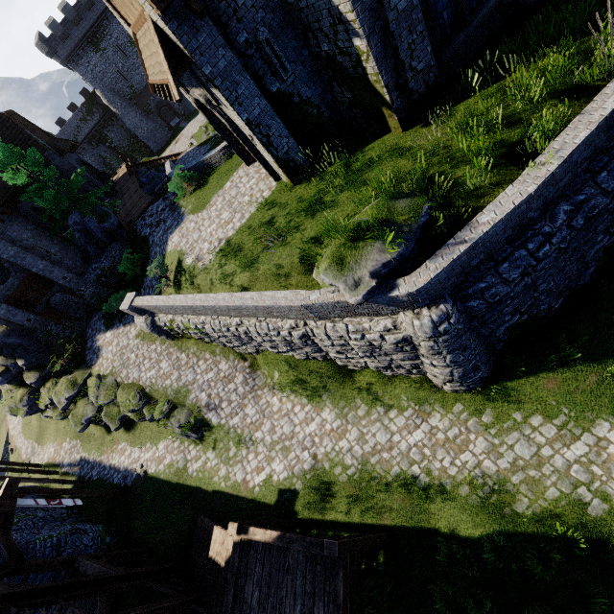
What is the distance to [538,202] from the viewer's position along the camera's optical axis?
22.2 ft

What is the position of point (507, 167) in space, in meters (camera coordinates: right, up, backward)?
(4.71, 3.27, -7.19)

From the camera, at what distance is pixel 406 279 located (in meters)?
7.16

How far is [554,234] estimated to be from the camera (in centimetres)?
704

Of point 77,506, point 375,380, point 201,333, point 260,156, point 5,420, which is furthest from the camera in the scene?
point 5,420

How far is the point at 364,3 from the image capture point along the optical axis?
7.16 metres

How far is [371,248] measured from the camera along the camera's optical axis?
7.23 m

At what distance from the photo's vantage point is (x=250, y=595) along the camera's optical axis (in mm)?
7262

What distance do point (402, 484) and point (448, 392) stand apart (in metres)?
3.15

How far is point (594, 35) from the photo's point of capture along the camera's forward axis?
24.0 feet

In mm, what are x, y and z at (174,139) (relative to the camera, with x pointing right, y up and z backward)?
(-20220, 25476, -46719)

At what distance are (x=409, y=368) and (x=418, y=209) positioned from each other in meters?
4.83

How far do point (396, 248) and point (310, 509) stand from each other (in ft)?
29.7

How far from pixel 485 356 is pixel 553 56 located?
7809 millimetres

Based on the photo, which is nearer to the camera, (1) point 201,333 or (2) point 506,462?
(2) point 506,462

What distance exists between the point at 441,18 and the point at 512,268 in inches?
281

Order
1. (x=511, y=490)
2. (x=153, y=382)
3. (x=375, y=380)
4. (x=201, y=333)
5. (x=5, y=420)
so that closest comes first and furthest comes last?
(x=511, y=490) < (x=375, y=380) < (x=201, y=333) < (x=153, y=382) < (x=5, y=420)

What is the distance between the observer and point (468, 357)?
8.17 metres

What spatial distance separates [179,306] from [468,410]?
1138cm

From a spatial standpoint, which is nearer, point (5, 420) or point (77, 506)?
point (77, 506)

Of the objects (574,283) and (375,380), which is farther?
(375,380)

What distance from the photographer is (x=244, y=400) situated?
14.0 m

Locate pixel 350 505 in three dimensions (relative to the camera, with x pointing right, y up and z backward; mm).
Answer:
(1389, -6302, -9766)
